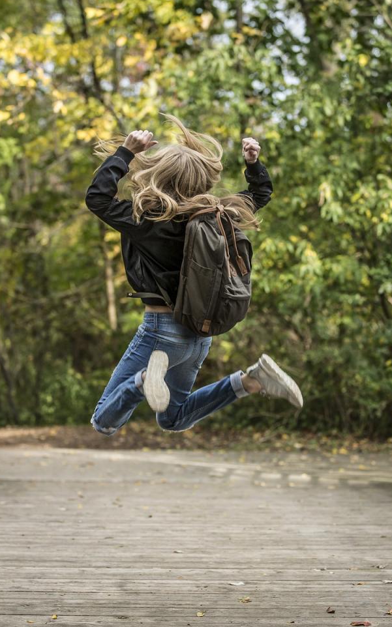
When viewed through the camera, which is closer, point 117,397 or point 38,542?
point 117,397

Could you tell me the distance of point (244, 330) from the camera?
39.0ft

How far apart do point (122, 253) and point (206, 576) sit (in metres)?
1.90

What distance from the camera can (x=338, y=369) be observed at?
11551 millimetres

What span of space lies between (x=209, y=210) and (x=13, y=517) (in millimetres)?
3592

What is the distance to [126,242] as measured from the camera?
13.9ft

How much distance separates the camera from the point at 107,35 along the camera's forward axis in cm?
1349

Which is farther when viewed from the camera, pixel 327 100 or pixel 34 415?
pixel 34 415

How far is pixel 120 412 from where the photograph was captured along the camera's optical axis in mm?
4408

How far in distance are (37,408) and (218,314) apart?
10.4 metres

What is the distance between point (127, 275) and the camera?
4.28 metres

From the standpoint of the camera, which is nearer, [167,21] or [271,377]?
[271,377]

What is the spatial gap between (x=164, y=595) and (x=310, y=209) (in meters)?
7.65

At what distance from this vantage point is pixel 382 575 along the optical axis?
4.90 meters

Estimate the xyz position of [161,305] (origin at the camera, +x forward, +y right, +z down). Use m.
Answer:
(4.28, -0.17, -0.04)

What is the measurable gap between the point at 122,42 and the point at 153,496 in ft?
20.5

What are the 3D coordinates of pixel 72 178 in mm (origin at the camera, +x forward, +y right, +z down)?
(14253, -2000, -2184)

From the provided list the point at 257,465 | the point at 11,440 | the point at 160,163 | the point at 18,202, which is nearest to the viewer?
the point at 160,163

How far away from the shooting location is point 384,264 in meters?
10.7

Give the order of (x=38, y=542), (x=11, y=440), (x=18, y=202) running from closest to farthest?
(x=38, y=542)
(x=11, y=440)
(x=18, y=202)

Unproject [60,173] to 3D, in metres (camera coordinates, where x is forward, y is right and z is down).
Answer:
(15.22, -2.34, -2.41)

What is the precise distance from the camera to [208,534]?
6.15 m

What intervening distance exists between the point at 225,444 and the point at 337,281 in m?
2.60
